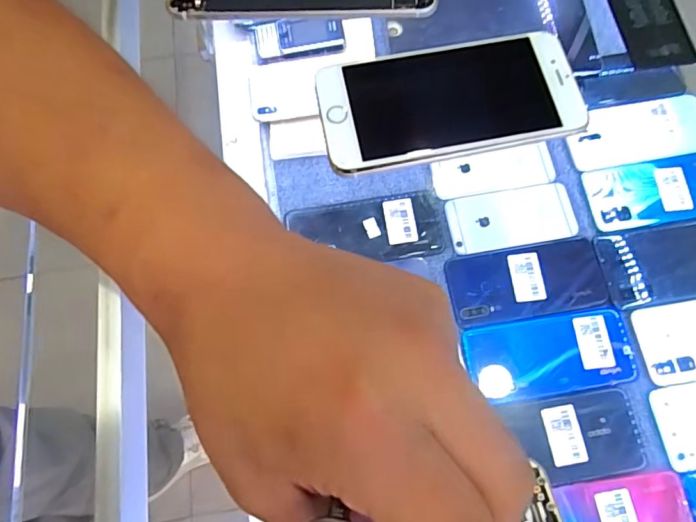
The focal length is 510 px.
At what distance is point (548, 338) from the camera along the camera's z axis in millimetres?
491

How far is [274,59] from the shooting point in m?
0.614

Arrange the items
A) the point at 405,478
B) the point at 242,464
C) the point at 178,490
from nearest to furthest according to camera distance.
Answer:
the point at 405,478 < the point at 242,464 < the point at 178,490

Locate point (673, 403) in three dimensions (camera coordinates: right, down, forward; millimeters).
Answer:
(305, 134, 459)

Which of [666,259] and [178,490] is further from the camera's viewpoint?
[178,490]

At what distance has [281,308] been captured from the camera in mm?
157

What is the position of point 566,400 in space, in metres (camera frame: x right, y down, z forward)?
(0.207, 0.132, 0.469)

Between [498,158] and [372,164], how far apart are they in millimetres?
339

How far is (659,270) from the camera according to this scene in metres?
0.505

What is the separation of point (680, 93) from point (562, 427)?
408mm

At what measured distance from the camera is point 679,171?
1.741 ft

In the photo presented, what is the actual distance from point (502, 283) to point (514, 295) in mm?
17

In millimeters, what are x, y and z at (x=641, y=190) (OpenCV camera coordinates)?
(318, -76, 530)

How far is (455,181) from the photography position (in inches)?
21.77

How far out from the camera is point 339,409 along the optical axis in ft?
0.411

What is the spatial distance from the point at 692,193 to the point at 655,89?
0.453ft

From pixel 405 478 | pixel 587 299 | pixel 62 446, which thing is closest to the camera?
pixel 405 478

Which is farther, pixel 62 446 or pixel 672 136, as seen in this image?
pixel 62 446

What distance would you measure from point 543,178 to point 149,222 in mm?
470

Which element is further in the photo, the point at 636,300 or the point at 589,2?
the point at 589,2

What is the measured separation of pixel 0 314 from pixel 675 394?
4.660 ft

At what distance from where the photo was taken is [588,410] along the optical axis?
464mm

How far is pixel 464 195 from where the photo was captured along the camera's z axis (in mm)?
549
